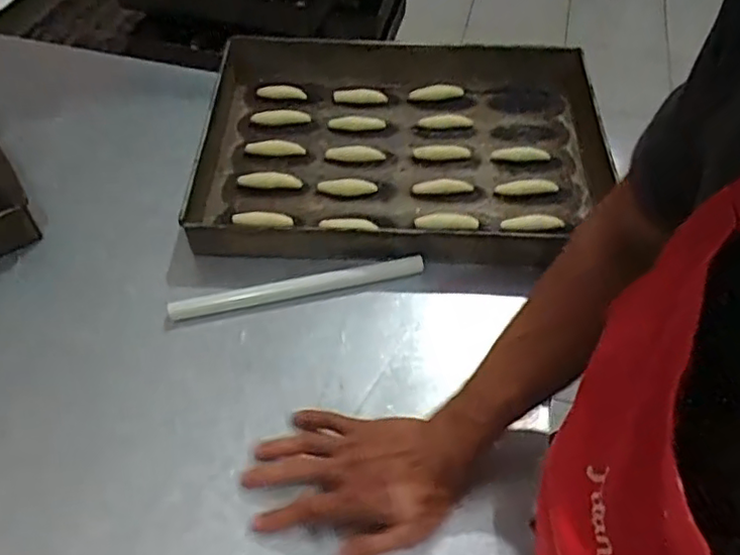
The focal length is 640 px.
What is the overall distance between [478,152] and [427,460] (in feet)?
1.520

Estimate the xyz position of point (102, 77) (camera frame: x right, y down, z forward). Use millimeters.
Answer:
(-396, -297, 941)

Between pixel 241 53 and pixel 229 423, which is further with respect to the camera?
pixel 241 53

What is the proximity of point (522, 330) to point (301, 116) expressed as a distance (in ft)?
1.599

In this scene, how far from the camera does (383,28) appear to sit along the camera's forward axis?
136.2 cm

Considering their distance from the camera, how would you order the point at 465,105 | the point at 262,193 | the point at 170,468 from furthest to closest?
1. the point at 465,105
2. the point at 262,193
3. the point at 170,468

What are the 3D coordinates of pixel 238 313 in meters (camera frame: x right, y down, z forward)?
(-0.142, 0.039, 0.689)

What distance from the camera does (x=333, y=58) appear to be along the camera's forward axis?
895 millimetres

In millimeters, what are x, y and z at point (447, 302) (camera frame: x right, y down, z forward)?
(87, 28, 708)

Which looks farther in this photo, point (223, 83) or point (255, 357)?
point (223, 83)

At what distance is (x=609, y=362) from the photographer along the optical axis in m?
0.338

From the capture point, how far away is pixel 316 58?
0.897 metres

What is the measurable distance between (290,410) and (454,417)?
6.99 inches

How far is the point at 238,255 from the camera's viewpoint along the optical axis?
2.396ft

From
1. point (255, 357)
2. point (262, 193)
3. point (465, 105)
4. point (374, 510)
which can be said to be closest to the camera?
point (374, 510)

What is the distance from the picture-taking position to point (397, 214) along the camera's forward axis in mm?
773

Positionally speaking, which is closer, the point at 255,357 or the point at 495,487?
the point at 495,487

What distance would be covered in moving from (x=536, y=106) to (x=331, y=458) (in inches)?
23.39

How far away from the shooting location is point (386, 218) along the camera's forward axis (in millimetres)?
769

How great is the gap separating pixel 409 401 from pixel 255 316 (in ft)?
0.618

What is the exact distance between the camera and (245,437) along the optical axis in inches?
24.21

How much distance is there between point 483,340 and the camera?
67.9cm

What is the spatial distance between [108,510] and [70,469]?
6.2 cm
